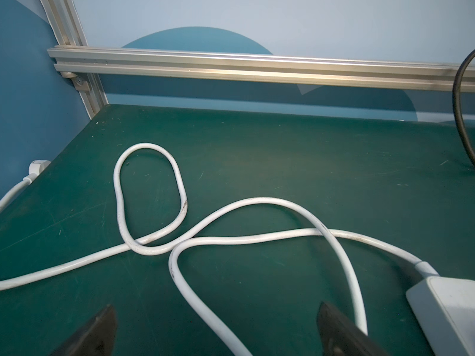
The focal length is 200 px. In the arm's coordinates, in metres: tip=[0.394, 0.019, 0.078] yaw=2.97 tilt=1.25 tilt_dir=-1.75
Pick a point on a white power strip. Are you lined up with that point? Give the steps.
White power strip: at (447, 322)
Going straight down, the gripper lands at: (215, 340)
Offset right in the picture ≈ 0.146 m
Offset up in the picture ≈ 0.002 m
Picture right, in the arm's axes = (cos(yaw), sin(yaw)) = (cos(2.97), sin(2.97)) = (-0.985, 0.171)
Picture up, in the arm's axes = (-sin(yaw), cos(yaw)) = (-0.171, -0.985)
Move = offset right · picture right + offset up · picture up = 0.146 · (-0.985, 0.171) + 0.002 · (-0.171, -0.985) = (-0.144, 0.023) m
Goal = tip + move = (0.394, 0.019) + (-0.144, 0.023) = (0.250, 0.042) m
Distance to move = √((-0.144)² + 0.023²) = 0.146 m
Lined up (within 0.02 m)? 0.146 ≥ 0.02, so no
